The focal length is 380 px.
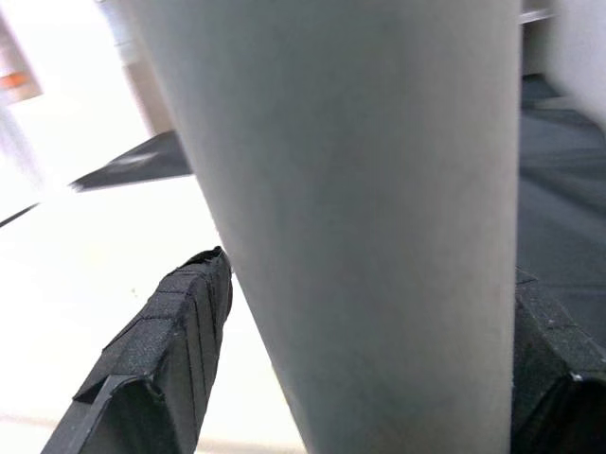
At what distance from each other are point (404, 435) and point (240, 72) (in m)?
0.056

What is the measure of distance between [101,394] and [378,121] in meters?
0.054

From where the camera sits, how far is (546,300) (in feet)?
0.232

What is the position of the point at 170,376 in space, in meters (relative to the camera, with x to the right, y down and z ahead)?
(-0.022, 0.025, 0.063)

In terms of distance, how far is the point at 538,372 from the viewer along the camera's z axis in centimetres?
6.1

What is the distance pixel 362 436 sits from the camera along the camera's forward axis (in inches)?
2.42

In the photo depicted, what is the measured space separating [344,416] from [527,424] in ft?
0.097

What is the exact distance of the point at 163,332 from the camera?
0.066m

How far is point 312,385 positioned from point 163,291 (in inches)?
1.37

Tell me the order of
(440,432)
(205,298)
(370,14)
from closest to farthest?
(370,14), (440,432), (205,298)

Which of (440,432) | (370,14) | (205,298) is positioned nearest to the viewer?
(370,14)

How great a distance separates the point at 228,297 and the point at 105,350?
0.036 metres

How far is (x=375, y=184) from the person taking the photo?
1.73 inches

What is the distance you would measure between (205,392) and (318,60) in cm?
6.5

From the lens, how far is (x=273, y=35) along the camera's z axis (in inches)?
1.47

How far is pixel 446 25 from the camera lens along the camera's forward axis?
1.49 inches

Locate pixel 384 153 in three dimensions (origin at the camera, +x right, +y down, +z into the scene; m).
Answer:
(0.009, -0.008, 0.042)

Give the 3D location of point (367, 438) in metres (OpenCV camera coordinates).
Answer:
(0.010, 0.034, 0.061)

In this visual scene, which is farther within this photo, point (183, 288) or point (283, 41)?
point (183, 288)

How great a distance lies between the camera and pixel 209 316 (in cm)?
8.1

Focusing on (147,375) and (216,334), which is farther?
(216,334)

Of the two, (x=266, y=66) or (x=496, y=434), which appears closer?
(x=266, y=66)

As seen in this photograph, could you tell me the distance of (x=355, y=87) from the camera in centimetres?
3.9
